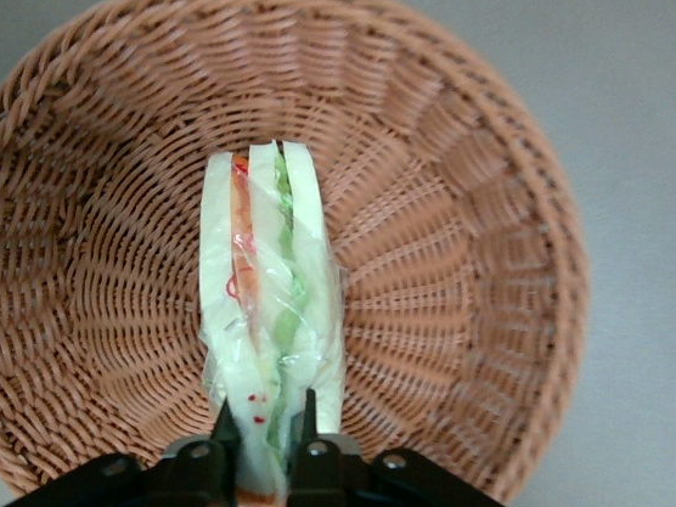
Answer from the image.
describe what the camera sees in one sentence A plastic-wrapped sandwich is at the black gripper fingers, over a round brown wicker basket on a plain grey surface.
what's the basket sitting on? a plain grey surface
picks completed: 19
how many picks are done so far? 19 picks
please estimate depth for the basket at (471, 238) It's 24.6 cm away.
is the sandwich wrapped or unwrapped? wrapped in clear plastic
